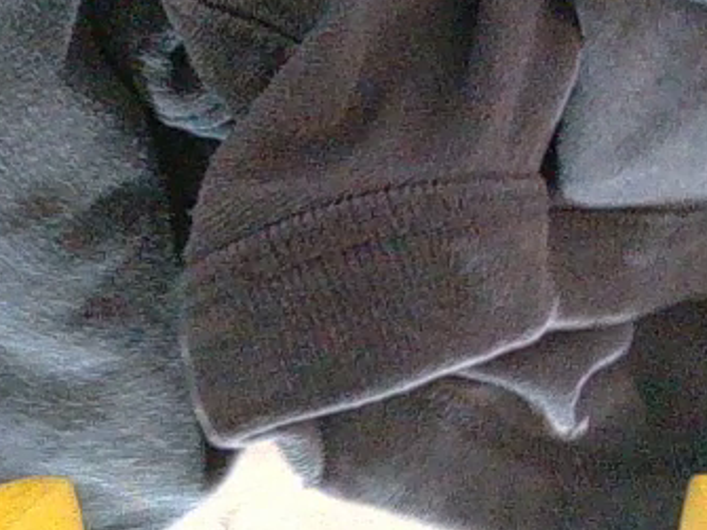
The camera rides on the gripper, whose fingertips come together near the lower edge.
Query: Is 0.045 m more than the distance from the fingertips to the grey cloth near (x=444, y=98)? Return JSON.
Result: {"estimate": false}
